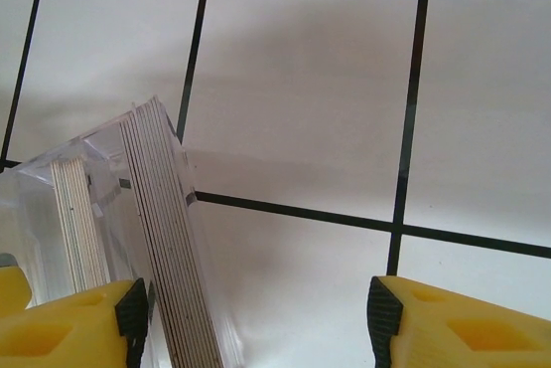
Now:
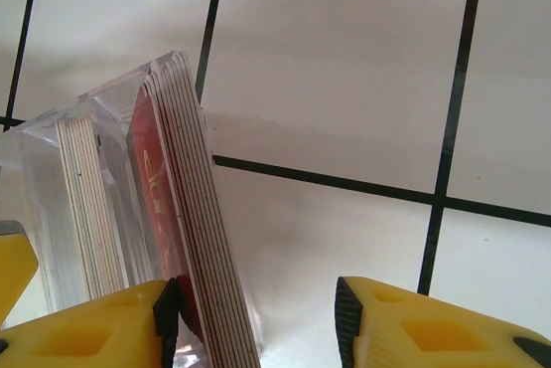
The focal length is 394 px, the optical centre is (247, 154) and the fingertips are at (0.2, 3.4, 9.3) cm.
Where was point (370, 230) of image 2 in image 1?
[338, 257]
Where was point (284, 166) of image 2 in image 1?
[260, 200]
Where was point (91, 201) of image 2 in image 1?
[82, 232]
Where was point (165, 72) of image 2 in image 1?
[141, 114]
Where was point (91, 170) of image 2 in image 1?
[82, 205]
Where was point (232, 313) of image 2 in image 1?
[199, 325]
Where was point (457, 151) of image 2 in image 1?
[411, 179]
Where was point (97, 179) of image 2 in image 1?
[88, 213]
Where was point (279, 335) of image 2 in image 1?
[258, 357]
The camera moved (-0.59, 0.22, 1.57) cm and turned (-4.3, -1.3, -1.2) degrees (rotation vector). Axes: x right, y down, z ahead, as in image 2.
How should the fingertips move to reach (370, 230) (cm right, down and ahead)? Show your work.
In image 1: (338, 257)
Lens distortion: small
Corrected for the turn = (338, 257) rotated by (4.3, 1.3, 1.2) degrees = (344, 228)
Shift in x = 344 - 370 = -26 px
Pixels from centre = 344 - 247 = 97 px
Depth = (focal length * move right - pixels from centre * move ahead) / shift = (394 * (-0.59) - 97 * 1.57) / (-26) = (-232.46 - 152.29) / (-26) = -384.75 / (-26) = 14.8 cm
Right of the camera = (x - centre x) * depth / focal length = (370 - 247) * 14.8 / 394 = 4.6 cm
Down from the camera = (y - centre y) * depth / focal length = (230 - 154) * 14.8 / 394 = 2.9 cm
From the fingertips = (right, down, depth) - fingertips = (4.6, 2.9, 14.8) - (0.2, 3.4, 9.3) = (4.4, -0.5, 5.5) cm
Between the fingers? no
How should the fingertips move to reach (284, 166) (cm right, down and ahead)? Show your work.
In image 1: (260, 200)
Lens distortion: small
Corrected for the turn = (260, 200) rotated by (4.3, 1.3, 1.2) degrees = (268, 171)
Shift in x = 268 - 284 = -16 px
Pixels from centre = 268 - 247 = 21 px
Depth = (focal length * move right - pixels from centre * move ahead) / shift = (394 * (-0.59) - 21 * 1.57) / (-16) = (-232.46 - 32.97) / (-16) = -265.43 / (-16) = 16.6 cm
Right of the camera = (x - centre x) * depth / focal length = (284 - 247) * 16.6 / 394 = 1.6 cm
Down from the camera = (y - centre y) * depth / focal length = (166 - 154) * 16.6 / 394 = 0.5 cm
From the fingertips = (right, down, depth) - fingertips = (1.6, 0.5, 16.6) - (0.2, 3.4, 9.3) = (1.4, -2.9, 7.3) cm
Between the fingers? no
